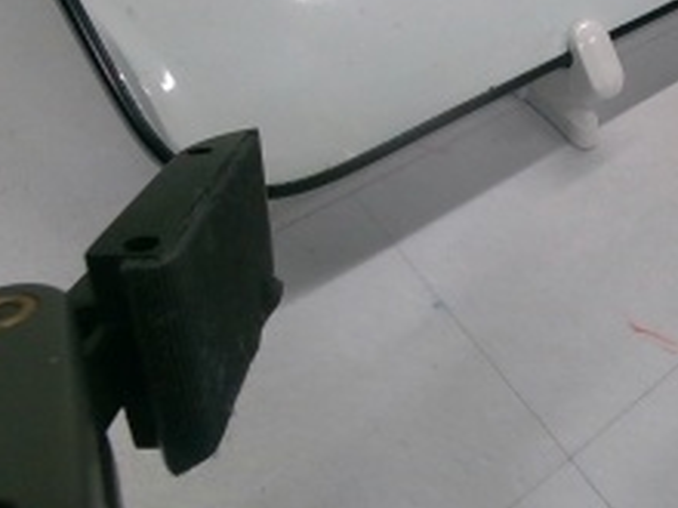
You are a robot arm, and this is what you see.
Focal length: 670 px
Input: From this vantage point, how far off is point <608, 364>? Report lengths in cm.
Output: 16.3 cm.
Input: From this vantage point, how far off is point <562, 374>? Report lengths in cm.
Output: 16.2 cm.
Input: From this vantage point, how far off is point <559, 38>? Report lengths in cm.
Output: 17.7 cm.
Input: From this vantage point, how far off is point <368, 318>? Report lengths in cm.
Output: 17.1 cm.
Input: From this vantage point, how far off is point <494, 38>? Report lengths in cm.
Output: 17.1 cm.
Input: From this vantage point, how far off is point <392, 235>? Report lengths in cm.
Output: 18.5 cm.
